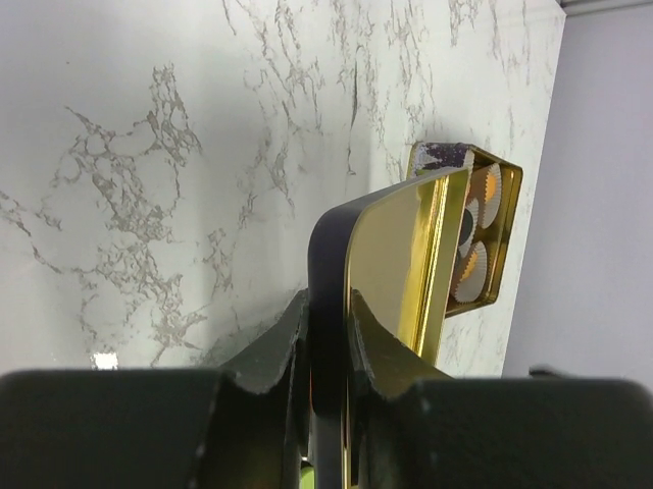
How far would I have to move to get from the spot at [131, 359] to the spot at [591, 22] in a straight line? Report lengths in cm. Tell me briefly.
The distance separating the spot at [131, 359] and the spot at [591, 22] is roughly 82.3 centimeters.
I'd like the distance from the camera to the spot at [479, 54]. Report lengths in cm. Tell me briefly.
The distance from the camera to the spot at [479, 54] is 45.2 centimeters.
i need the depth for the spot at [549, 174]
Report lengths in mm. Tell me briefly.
From the lens, the spot at [549, 174] is about 726 millimeters away.
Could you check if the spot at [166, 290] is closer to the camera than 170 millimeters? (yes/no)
No.
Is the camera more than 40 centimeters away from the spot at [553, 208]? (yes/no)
Yes.
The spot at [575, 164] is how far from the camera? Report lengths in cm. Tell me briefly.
Relative to the camera, the spot at [575, 164] sits at a depth of 69.7 centimeters.
